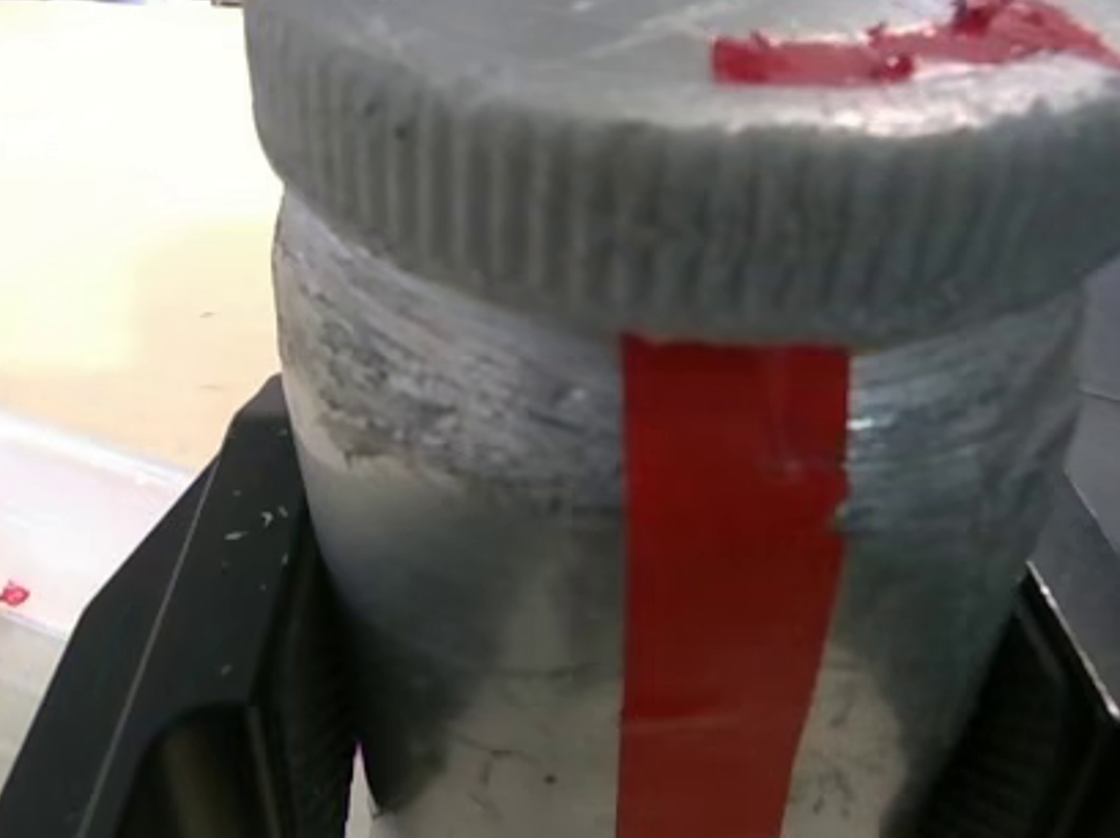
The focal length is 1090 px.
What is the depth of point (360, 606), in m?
0.06
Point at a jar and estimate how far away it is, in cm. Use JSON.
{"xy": [598, 617], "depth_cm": 5.6}
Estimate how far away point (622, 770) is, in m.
0.06
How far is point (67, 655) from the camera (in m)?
0.06
